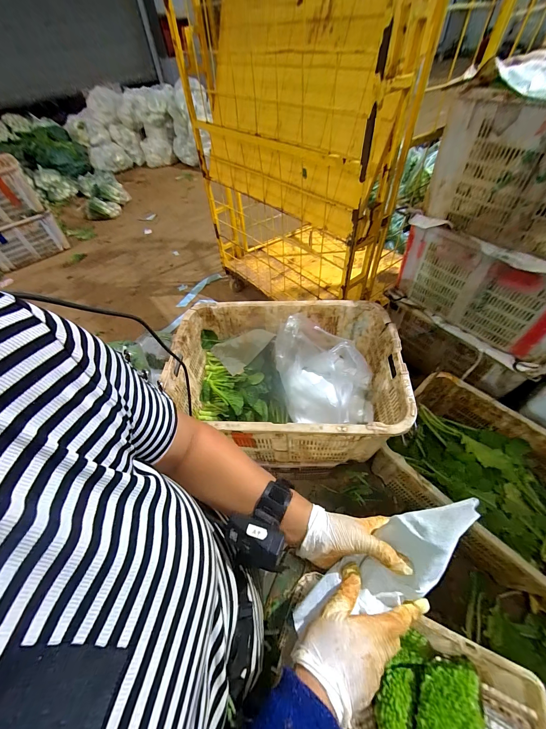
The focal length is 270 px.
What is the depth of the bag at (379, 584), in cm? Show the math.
Edge pixels: (299, 635), (452, 504)
Real size ≈ 22.8 cm
Size in the image = sqrt((452 - 299)^2 + (635 - 504)^2) = 201 px
Depth = focal length * real size / size in the image = 270 * 22.8 / 201 = 30.6 cm
